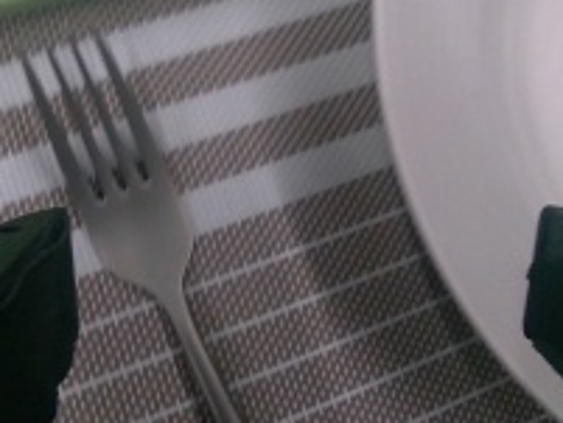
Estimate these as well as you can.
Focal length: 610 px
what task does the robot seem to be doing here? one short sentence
It seems to be setting or clearing a place at a table.
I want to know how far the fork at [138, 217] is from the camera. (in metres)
0.147
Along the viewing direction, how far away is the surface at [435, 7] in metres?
0.139
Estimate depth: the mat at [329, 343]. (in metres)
0.155
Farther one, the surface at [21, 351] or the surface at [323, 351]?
surface at [323, 351]
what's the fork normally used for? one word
Eating
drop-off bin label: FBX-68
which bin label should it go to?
FBX-68
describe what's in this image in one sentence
A metal fork lies on a brown and white striped woven mat beside a pale round plate, with dark gripper fingers at the left and right edges.
